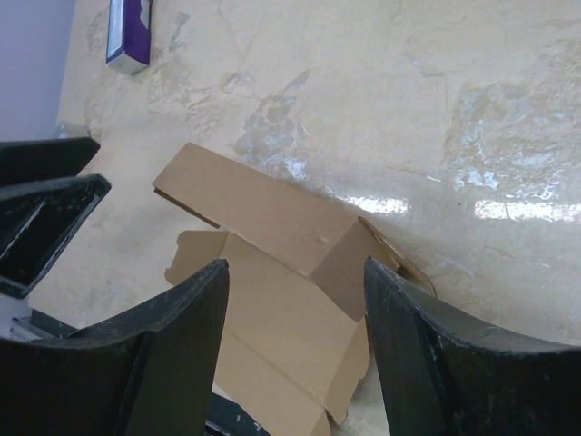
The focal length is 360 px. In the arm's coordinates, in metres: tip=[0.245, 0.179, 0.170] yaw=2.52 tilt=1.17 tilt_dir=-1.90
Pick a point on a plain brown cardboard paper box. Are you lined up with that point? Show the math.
Plain brown cardboard paper box: pixel (293, 359)
Going straight down, the gripper lands at: (411, 279)
Error right in the picture ≈ -0.111 m
Error up in the picture ≈ -0.068 m
Picture right, in the arm's axes = (cos(yaw), sin(yaw)) = (cos(2.52), sin(2.52)) = (-0.813, 0.582)
Picture up, in the arm's axes = (-sin(yaw), cos(yaw)) = (-0.582, -0.813)
Move = error right × picture right + error up × picture up = -0.111 × (-0.813, 0.582) + (-0.068) × (-0.582, -0.813) = (0.130, -0.009) m
New position = tip + move = (0.245, 0.179) + (0.130, -0.009) = (0.375, 0.170) m
Distance to move = √(0.130² + (-0.009)²) = 0.130 m
Lined up (within 0.02 m)? 0.130 ≥ 0.02, so no
